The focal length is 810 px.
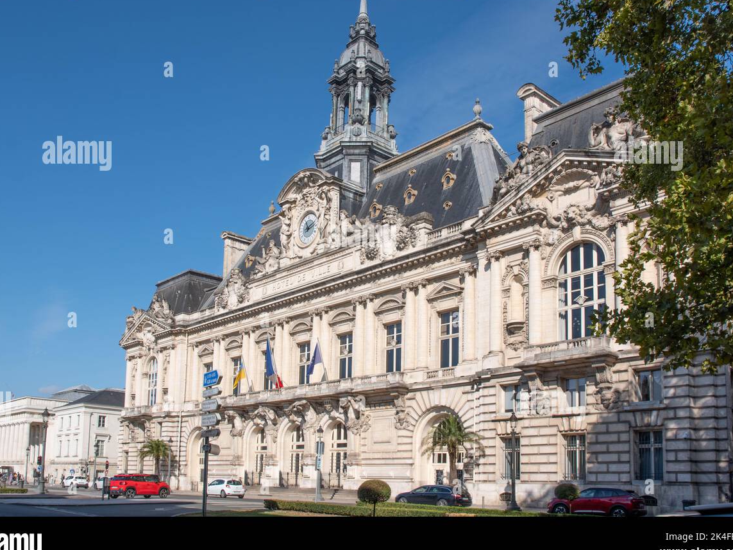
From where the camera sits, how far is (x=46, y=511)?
30.8 meters

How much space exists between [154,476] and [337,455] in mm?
12937

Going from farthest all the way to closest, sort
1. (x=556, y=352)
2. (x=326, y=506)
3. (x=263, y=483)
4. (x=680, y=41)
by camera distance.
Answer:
(x=263, y=483) > (x=556, y=352) > (x=326, y=506) > (x=680, y=41)

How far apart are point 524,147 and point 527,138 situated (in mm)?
3716

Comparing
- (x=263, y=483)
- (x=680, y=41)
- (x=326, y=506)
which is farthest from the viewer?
(x=263, y=483)

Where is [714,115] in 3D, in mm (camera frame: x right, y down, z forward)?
(7258, -3335, 16855)

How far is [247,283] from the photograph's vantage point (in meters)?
61.5

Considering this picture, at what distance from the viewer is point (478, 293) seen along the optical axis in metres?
41.7

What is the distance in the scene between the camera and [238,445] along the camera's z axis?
58446mm

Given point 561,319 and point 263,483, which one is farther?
point 263,483

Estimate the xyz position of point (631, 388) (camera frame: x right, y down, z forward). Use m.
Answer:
(11.09, 4.74, 33.80)

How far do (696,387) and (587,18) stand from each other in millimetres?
16785

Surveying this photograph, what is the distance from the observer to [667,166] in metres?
19.1

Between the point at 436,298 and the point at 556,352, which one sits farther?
the point at 436,298

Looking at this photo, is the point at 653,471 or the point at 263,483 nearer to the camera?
the point at 653,471

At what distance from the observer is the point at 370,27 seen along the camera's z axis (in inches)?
2511

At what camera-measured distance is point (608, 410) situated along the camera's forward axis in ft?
112

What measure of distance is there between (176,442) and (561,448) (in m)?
38.4

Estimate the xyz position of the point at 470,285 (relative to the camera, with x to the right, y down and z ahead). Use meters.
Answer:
(5.50, 0.58, 42.73)

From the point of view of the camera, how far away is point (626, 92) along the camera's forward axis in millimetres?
21760

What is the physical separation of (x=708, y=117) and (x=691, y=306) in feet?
14.5

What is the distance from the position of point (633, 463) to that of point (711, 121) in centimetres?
2020

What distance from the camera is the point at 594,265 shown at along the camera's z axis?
120 ft
